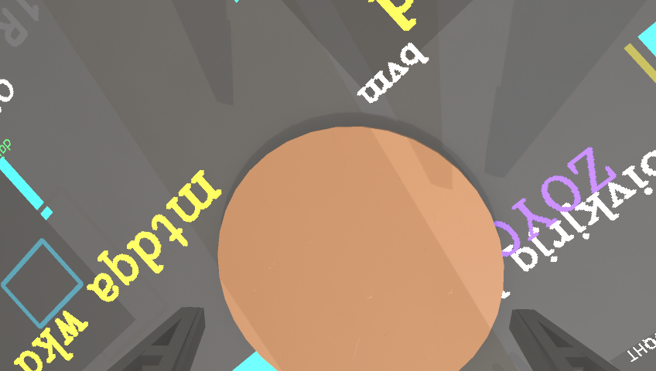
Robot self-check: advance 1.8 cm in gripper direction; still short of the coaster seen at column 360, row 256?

yes

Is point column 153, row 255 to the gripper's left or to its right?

Left.

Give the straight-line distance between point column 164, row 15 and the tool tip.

roughly 11.7 cm

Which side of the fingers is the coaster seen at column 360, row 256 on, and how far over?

Just about 0.4 cm right.

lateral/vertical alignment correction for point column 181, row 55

The offset is 5.6 cm left and 5.7 cm up.

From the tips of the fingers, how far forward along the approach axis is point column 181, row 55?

Something like 6.7 cm.

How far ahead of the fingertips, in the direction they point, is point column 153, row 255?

Estimated 5.7 cm.

